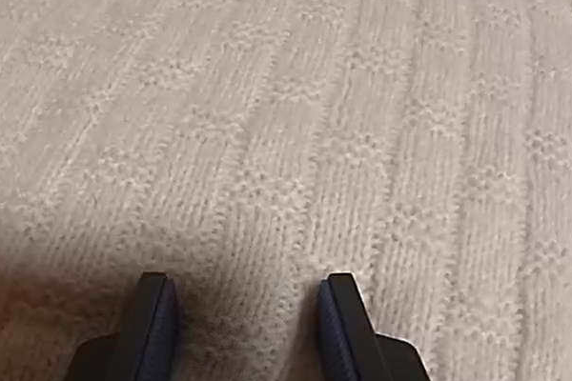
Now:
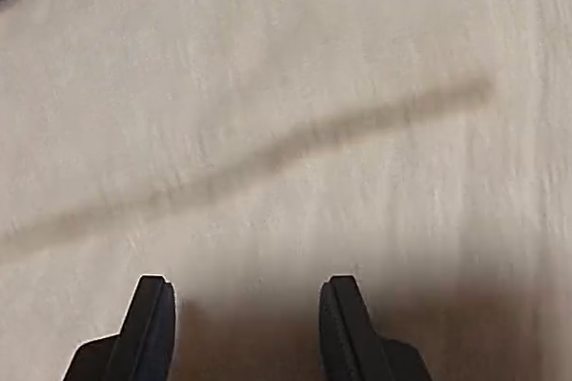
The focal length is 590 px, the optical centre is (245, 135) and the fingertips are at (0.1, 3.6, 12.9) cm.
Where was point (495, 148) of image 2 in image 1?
[489, 137]
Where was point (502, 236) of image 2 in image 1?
[493, 213]
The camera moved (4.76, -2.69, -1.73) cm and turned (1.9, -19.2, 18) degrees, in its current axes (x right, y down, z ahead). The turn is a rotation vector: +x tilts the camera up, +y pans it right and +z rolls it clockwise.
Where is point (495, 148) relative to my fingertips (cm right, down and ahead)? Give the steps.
Same point in image 1: (489, 137)
Lens distortion: large, but it mostly cancels out here
Without the rotation = (489, 137) rotated by (-1.9, 19.2, -18) degrees = (754, 30)
Shift in x = 754 - 495 = 259 px
Pixels from centre = 754 - 245 = 509 px
Depth = (focal length * move right - pixels from centre * move ahead) / shift = (590 * 4.76 - 509 * (-1.73)) / 259 = (2808.4 - (-880.57)) / 259 = 3688.97 / 259 = 14.2 cm
Right of the camera ~ 6.4 cm
Down from the camera ~ 0.3 cm
From the fingertips = (right, down, depth) - fingertips = (6.4, 0.3, 14.2) - (0.1, 3.6, 12.9) = (6.3, -3.3, 1.3) cm
Between the fingers? no
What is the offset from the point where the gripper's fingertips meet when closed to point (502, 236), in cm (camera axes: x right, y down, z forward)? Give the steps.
Same point in image 1: (493, 213)
Lens distortion: large, but it mostly cancels out here
Without the rotation = (493, 213) rotated by (-1.9, 19.2, -18) degrees = (795, 117)
Shift in x = 795 - 502 = 293 px
Pixels from centre = 795 - 245 = 550 px
Depth = (focal length * move right - pixels from centre * move ahead) / shift = (590 * 4.76 - 550 * (-1.73)) / 293 = (2808.4 - (-951.5)) / 293 = 3759.9 / 293 = 12.8 cm
Right of the camera ~ 6.1 cm
Down from the camera ~ 2.4 cm
From the fingertips = (right, down, depth) - fingertips = (6.1, 2.4, 12.8) - (0.1, 3.6, 12.9) = (6.0, -1.2, -0.1) cm
Between the fingers? no
